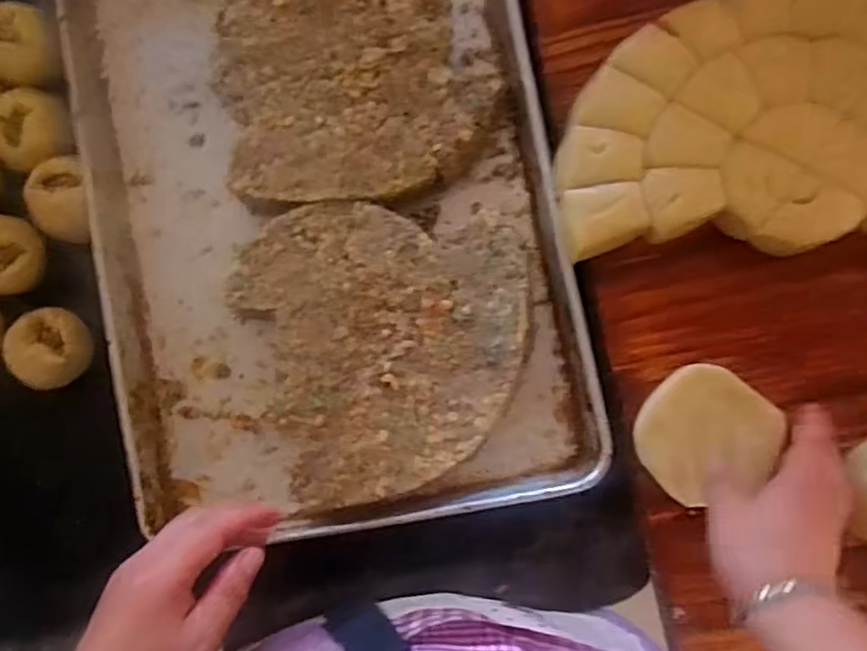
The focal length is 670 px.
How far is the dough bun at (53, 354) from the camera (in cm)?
62.3
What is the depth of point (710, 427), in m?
0.51
